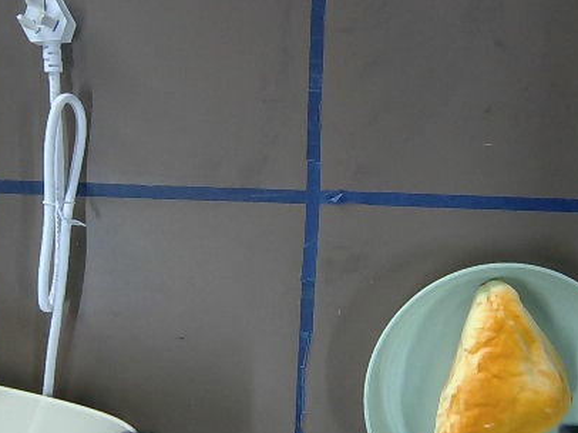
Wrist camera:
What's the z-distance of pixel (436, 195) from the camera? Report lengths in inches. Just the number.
18.8
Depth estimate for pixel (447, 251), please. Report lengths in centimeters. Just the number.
48.3
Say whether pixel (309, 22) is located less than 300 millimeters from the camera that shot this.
no
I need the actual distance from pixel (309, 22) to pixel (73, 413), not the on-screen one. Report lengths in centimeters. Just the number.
32.5
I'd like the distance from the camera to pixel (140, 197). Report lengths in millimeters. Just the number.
483
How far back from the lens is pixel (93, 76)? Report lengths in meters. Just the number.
0.472
